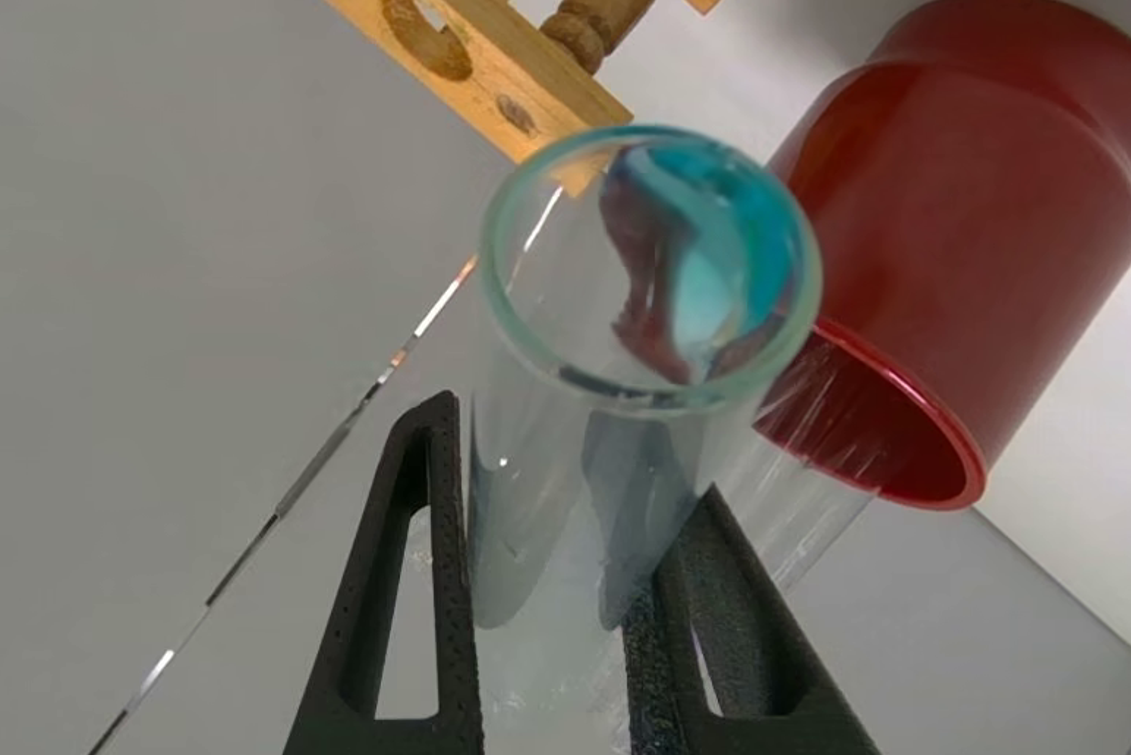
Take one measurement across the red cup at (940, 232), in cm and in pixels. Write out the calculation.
True size ≈ 7.4 cm
Edges: (790, 135), (1087, 327)
Apparent size = √((1087 - 790)² + (327 - 135)²) = 354 px
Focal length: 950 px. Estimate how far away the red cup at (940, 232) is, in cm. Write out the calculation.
Distance from the camera = focal length × true size / apparent size = 950 × 7.4 / 354 = 19.9 cm
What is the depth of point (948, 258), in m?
0.181
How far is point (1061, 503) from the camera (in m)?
0.393
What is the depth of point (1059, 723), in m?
0.474
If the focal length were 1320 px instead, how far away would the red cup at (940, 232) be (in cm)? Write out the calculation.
Distance from the camera = focal length × true size / apparent size = 1320 × 7.4 / 354 = 27.6 cm
